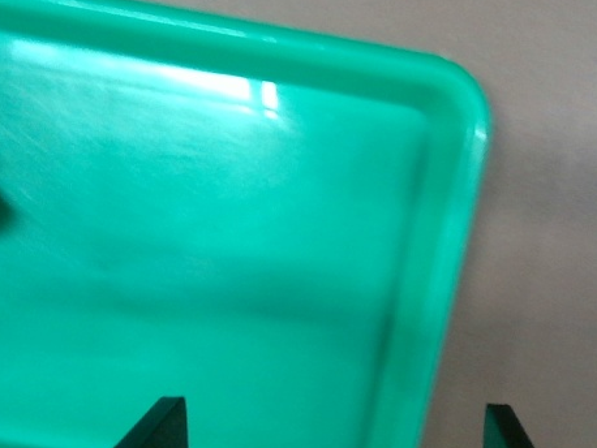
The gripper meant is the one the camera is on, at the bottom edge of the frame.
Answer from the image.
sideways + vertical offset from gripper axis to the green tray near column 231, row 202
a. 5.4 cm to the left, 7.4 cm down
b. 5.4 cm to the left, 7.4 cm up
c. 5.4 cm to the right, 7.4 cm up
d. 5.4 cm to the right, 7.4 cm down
b
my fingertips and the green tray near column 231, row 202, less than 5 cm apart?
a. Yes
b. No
b
